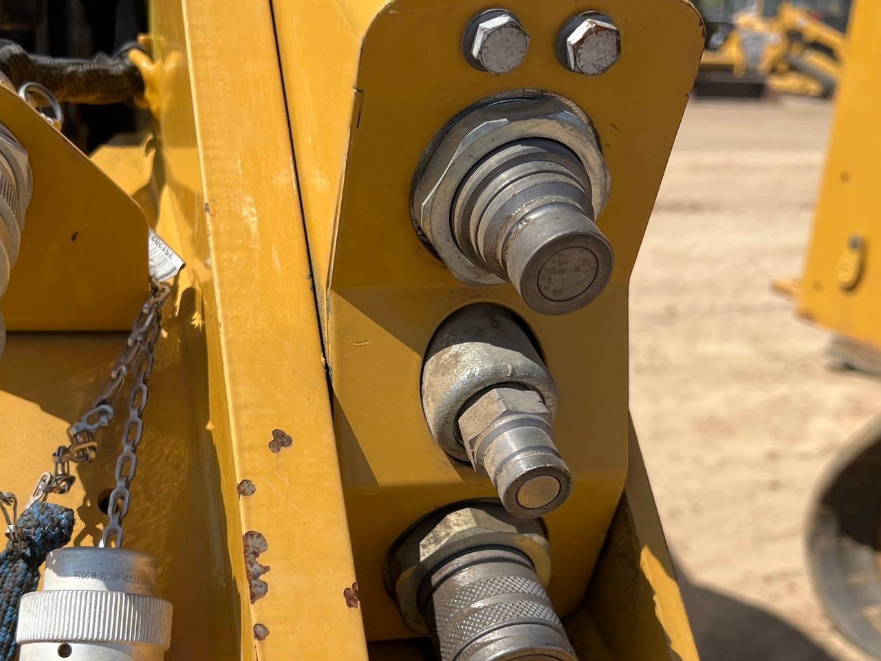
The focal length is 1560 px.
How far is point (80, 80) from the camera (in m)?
0.585
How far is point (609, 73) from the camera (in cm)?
40.9
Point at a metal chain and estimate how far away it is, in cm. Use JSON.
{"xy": [78, 430], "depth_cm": 47.5}
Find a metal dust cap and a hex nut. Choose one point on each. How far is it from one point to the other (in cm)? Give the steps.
Metal dust cap: at (94, 624), depth ≈ 42.4 cm
Hex nut: at (478, 147), depth ≈ 40.9 cm
Gap in the image plane ≈ 16.3 cm
Depth gap = 42.4 - 40.9 = 1.5 cm
Total distance = √(gap in the image plane² + depth gap²) = √(16.3² + 1.5²) = 16.4 cm
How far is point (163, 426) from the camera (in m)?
0.499
